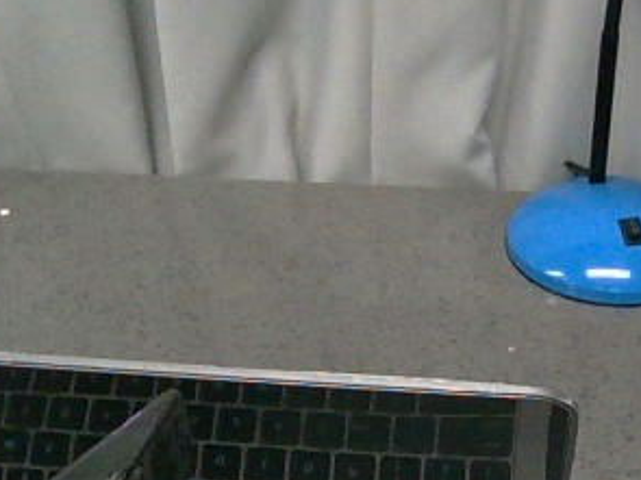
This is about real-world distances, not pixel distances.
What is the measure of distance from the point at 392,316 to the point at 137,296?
16.7cm

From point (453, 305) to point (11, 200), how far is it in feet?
1.205

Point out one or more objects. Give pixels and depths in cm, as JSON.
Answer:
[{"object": "blue desk lamp", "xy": [631, 231], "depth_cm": 52.7}]

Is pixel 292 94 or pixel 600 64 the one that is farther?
pixel 292 94

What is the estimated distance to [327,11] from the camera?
64.6 centimetres

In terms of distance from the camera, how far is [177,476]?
99 millimetres

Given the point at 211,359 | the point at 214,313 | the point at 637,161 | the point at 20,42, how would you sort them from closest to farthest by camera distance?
the point at 211,359
the point at 214,313
the point at 637,161
the point at 20,42

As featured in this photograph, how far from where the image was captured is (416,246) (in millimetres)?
601

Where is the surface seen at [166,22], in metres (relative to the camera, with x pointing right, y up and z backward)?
(-0.109, 0.156, -0.641)

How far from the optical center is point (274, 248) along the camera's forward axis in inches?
24.24

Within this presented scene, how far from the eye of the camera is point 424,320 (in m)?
0.528

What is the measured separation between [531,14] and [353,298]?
23.8 centimetres

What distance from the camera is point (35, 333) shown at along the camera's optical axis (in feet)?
1.831

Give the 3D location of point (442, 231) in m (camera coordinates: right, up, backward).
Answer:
(0.087, 0.006, -0.615)

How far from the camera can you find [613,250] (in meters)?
0.529

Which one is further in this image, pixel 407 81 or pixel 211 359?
pixel 407 81

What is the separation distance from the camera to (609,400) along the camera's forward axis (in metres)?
0.451

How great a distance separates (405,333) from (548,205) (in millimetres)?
150
